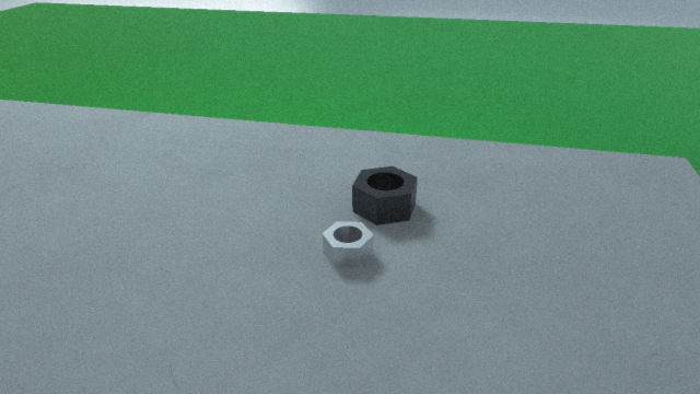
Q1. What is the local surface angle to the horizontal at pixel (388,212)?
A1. ~90 degrees

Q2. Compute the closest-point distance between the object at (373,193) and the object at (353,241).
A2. ~1.9 cm

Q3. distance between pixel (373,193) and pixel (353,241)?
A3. ~3.4 cm

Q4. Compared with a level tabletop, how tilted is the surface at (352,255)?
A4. ~90 degrees

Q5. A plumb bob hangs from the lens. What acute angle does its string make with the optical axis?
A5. ~59 degrees

